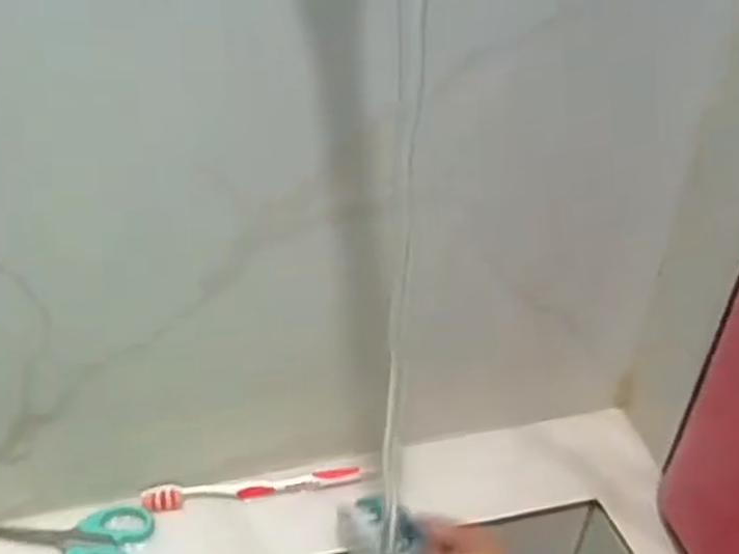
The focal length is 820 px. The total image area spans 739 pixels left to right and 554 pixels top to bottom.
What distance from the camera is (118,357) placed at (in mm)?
556

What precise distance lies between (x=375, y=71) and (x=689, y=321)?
319mm

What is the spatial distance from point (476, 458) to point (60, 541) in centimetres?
32.2

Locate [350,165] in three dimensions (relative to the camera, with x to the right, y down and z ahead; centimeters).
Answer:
(-1.2, -6.9, 51.0)

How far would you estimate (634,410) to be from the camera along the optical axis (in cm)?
69.7

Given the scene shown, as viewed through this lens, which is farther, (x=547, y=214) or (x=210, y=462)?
(x=210, y=462)

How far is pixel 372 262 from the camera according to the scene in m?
0.563

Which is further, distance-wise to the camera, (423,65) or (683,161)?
(683,161)

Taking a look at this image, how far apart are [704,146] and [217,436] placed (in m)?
0.431

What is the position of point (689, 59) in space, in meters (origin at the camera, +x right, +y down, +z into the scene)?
(0.217, -0.148, 0.559)

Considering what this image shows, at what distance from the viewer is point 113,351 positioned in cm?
55.1

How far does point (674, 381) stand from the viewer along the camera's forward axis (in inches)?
25.64

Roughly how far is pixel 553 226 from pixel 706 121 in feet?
0.406

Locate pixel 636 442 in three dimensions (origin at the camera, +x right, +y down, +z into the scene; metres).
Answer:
(0.225, 0.140, 0.694)

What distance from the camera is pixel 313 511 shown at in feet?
2.067

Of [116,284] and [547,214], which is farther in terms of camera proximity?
[547,214]

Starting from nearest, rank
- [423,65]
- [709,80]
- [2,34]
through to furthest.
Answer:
1. [2,34]
2. [423,65]
3. [709,80]

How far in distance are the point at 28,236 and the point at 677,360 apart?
0.480 meters

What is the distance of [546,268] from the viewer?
1.986ft

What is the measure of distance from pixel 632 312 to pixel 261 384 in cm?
31.0

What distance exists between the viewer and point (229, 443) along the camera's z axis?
0.671 m

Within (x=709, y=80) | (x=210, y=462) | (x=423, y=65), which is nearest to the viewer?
(x=423, y=65)

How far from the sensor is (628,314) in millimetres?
680
